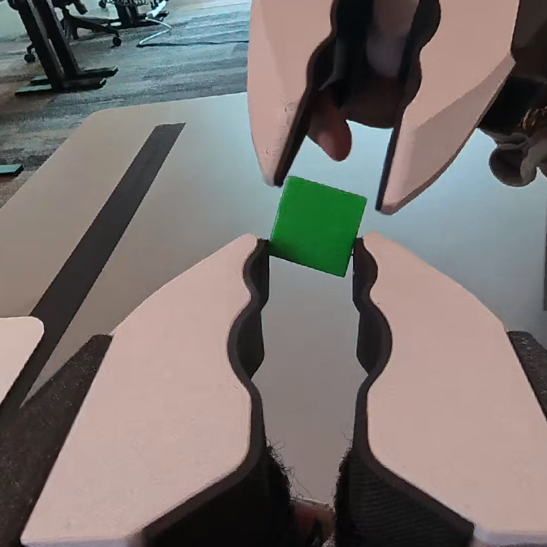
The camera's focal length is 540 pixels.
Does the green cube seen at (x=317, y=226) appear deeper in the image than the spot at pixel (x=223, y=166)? no
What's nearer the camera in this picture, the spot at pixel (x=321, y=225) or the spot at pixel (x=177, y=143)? the spot at pixel (x=321, y=225)
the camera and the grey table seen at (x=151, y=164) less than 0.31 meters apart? no
